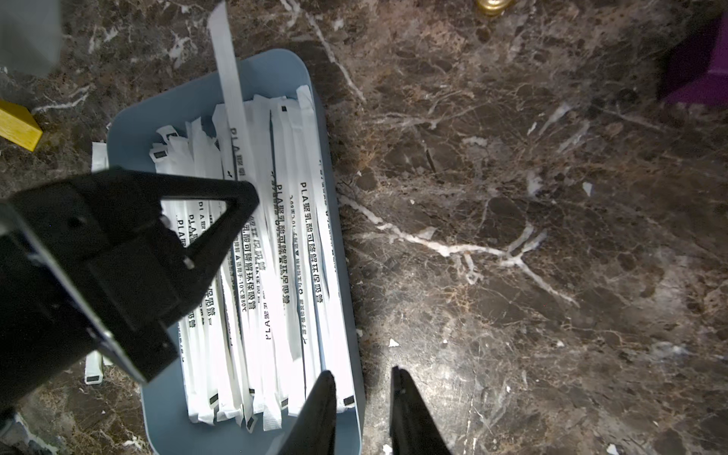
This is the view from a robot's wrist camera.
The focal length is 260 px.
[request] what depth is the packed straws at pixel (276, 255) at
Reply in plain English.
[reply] It's about 8.2 inches away.
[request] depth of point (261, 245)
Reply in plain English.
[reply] Roughly 8.3 inches.
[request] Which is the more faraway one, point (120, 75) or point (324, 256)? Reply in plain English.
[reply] It would be point (120, 75).
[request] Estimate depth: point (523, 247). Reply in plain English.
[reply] Around 6.8 inches.
